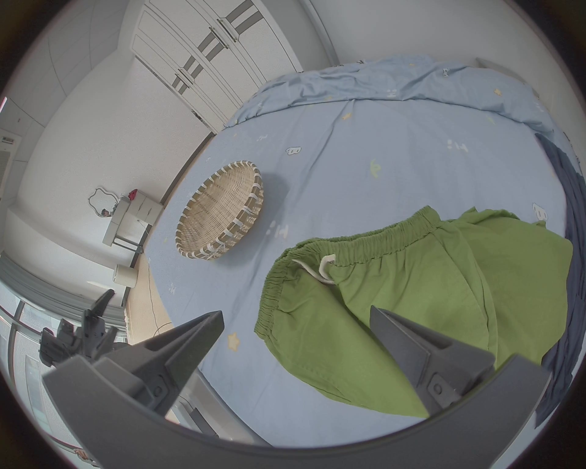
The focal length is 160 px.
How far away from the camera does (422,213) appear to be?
0.501ft

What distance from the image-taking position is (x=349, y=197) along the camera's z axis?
0.277 meters

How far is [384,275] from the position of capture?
160mm

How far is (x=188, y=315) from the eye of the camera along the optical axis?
345 millimetres

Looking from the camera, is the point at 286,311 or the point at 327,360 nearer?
the point at 327,360

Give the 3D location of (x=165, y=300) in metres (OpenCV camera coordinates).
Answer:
(-0.431, 0.221, 0.426)

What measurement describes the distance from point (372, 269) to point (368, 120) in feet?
1.307

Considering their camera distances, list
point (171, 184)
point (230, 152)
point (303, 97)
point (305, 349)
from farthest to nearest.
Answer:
1. point (171, 184)
2. point (230, 152)
3. point (303, 97)
4. point (305, 349)

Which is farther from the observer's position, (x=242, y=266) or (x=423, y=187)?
(x=242, y=266)

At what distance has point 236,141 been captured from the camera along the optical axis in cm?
66.9

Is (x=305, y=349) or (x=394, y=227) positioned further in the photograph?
(x=305, y=349)

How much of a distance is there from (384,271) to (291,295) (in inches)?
5.08

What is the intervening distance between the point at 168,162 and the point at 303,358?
3.324m

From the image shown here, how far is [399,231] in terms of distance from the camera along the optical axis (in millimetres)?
154

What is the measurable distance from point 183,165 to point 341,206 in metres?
3.290

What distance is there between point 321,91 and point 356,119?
267mm

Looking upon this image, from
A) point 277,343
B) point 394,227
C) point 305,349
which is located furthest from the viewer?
point 277,343

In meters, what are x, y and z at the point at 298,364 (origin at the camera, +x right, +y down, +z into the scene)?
(0.007, 0.174, 0.177)

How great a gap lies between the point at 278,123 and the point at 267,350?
0.709 metres

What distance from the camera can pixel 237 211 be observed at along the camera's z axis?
1.353 feet

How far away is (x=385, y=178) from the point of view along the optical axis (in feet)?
0.844

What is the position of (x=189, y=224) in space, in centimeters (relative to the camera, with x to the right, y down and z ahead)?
(-30.7, -3.2, 42.3)

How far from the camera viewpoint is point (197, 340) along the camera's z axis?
5.8cm
